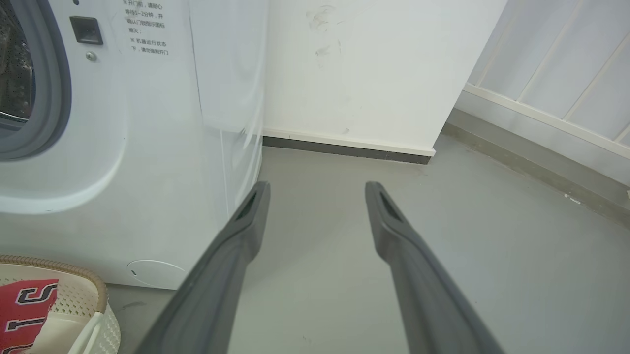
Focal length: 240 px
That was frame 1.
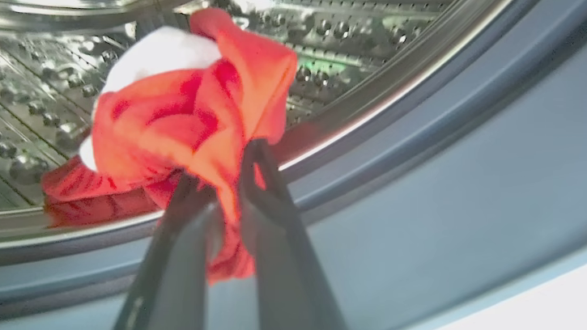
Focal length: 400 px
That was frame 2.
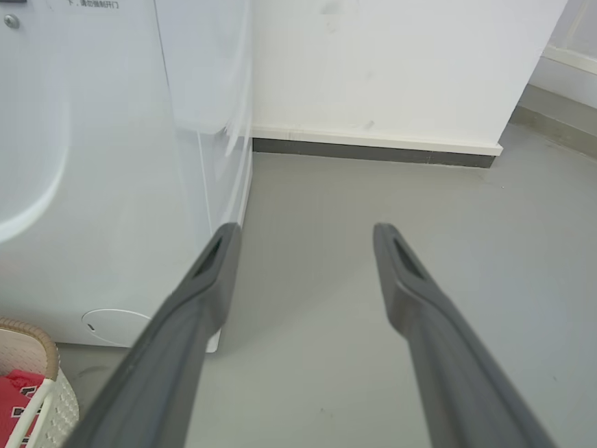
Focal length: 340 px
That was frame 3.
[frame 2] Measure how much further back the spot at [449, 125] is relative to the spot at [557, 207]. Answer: 3.2 cm
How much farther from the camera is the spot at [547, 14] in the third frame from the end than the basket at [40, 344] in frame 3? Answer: 64.3 cm
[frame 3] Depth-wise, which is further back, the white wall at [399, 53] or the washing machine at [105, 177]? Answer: the white wall
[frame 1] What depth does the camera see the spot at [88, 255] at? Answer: 39.2 cm
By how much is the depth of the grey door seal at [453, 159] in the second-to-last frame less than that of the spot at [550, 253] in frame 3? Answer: 56.1 cm
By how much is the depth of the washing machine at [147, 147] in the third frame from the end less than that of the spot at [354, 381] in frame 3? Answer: 25.6 cm
